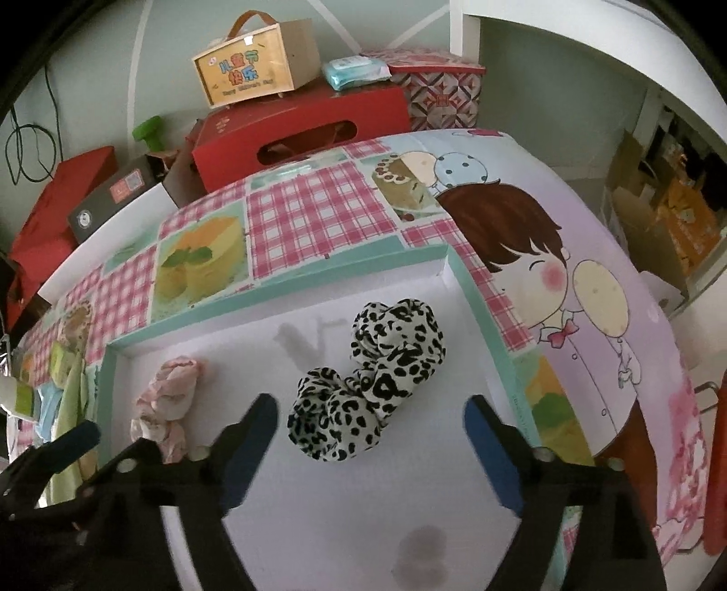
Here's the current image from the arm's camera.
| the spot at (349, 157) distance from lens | 10.6 in |
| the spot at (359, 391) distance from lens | 4.8 in |
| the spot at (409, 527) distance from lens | 4.6 in |
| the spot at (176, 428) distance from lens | 5.3 in |
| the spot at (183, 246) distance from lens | 9.3 in |
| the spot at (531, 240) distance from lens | 7.5 in |
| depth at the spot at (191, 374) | 6.0 in |
